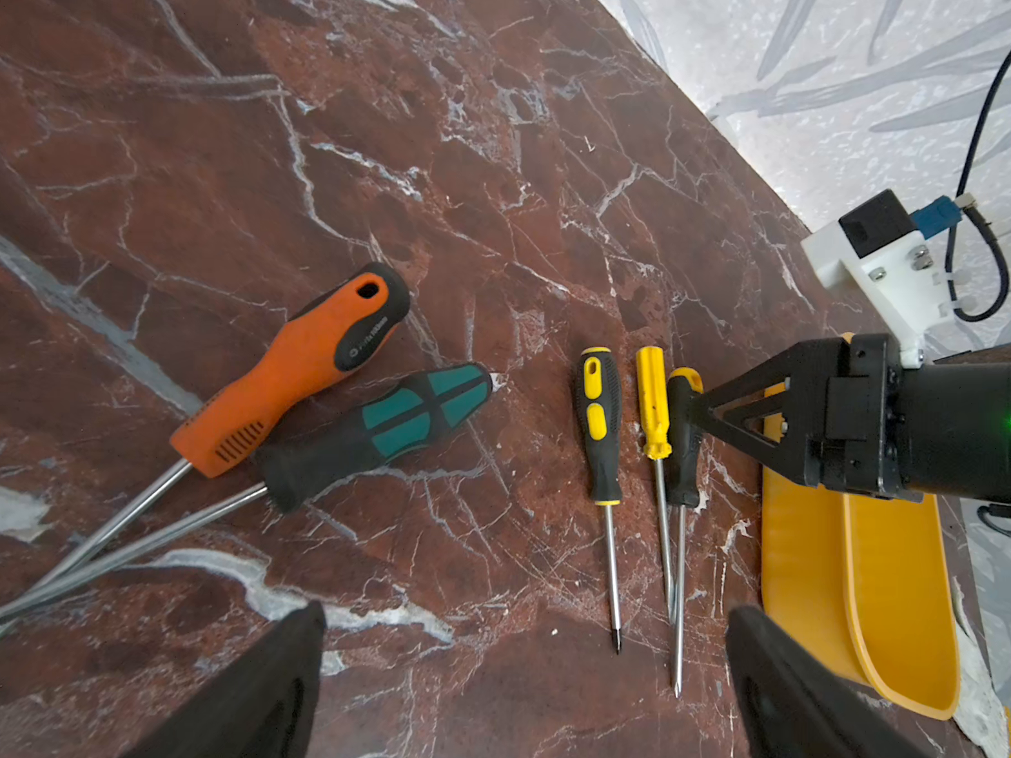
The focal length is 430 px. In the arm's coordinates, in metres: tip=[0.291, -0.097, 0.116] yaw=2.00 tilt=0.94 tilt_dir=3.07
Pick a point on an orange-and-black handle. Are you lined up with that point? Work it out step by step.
Orange-and-black handle: at (337, 331)
Going straight down, the gripper lands at: (379, 588)
Offset right in the image ~ -0.034 m
Offset up in the image ~ 0.088 m
Image right, in the arm's axes = (cos(yaw), sin(yaw)) = (cos(2.00), sin(2.00)) = (-0.416, 0.909)
Image up, in the arm's axes = (-sin(yaw), cos(yaw)) = (-0.909, -0.416)
Move = offset right * image right + offset up * image up = -0.034 * (-0.416, 0.909) + 0.088 * (-0.909, -0.416) = (-0.066, -0.068) m
Target = tip + move = (0.291, -0.097) + (-0.066, -0.068) = (0.225, -0.165) m
Length of the move = sqrt((-0.066)**2 + (-0.068)**2) = 0.095 m
Lined up (within 0.02 m)? 0.095 >= 0.02, so no
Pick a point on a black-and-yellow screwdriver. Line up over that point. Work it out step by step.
Black-and-yellow screwdriver: at (599, 393)
Going straight down, the gripper lands at: (379, 588)
Offset right in the image ~ 0.105 m
Offset up in the image ~ 0.090 m
Image right, in the arm's axes = (cos(yaw), sin(yaw)) = (cos(2.00), sin(2.00)) = (-0.416, 0.909)
Image up, in the arm's axes = (-sin(yaw), cos(yaw)) = (-0.909, -0.416)
Move = offset right * image right + offset up * image up = 0.105 * (-0.416, 0.909) + 0.090 * (-0.909, -0.416) = (-0.125, 0.058) m
Target = tip + move = (0.291, -0.097) + (-0.125, 0.058) = (0.166, -0.039) m
Length of the move = sqrt((-0.125)**2 + 0.058**2) = 0.138 m
Lined up before moving (within 0.02 m)? 0.138 >= 0.02, so no
